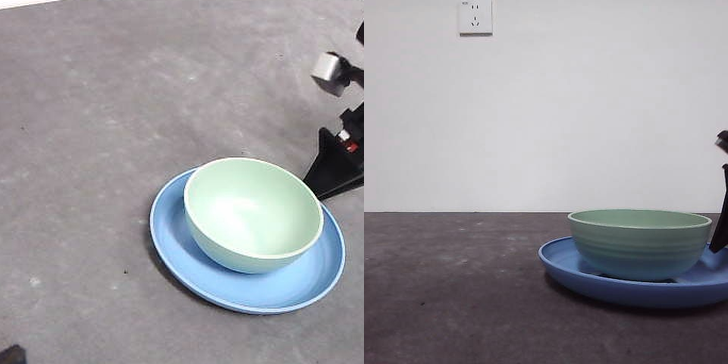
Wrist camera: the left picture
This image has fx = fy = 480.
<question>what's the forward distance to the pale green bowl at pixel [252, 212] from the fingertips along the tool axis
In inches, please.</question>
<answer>15.9 inches.</answer>
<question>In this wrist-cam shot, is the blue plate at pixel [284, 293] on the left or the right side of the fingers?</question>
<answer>Right.</answer>
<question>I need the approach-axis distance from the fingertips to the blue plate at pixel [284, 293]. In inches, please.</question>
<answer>12.2 inches.</answer>
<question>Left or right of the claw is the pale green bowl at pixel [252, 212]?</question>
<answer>Right.</answer>
